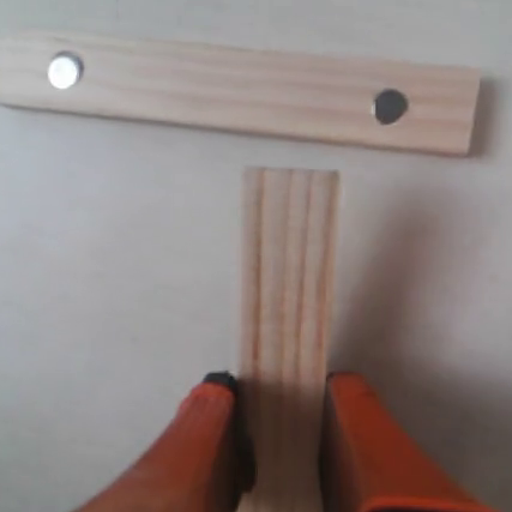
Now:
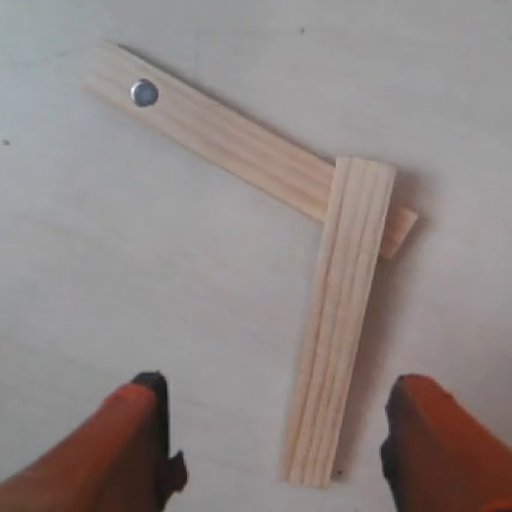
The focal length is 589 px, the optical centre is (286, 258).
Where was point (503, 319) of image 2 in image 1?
out of view
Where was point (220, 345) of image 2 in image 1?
[178, 361]
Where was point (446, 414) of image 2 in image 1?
on the gripper
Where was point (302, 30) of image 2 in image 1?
out of view
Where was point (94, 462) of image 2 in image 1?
on the gripper
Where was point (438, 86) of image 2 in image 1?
out of view
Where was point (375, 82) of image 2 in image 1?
out of view
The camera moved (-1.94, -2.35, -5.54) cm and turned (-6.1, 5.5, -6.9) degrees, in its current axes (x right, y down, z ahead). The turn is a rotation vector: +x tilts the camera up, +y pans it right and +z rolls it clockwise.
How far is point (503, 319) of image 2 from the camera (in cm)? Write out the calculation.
In image 1: out of view, so can't triangulate
Depth ≈ 19.0 cm
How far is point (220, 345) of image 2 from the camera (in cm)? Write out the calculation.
In image 1: (178, 361)
Lens distortion: small
Without the rotation = (178, 361) rotated by (6.1, -5.5, 6.9) degrees = (112, 282)
Shift in x = 112 − 220 = -108 px
Pixels from centre = 112 − 286 = -174 px
Depth = (focal length × move right − pixels from centre × move ahead) / shift = (589 × (-1.94) − (-174) × (-5.54)) / (-108) = (-1142.66 − 963.96) / (-108) = -2106.62 / (-108) = 19.5 cm
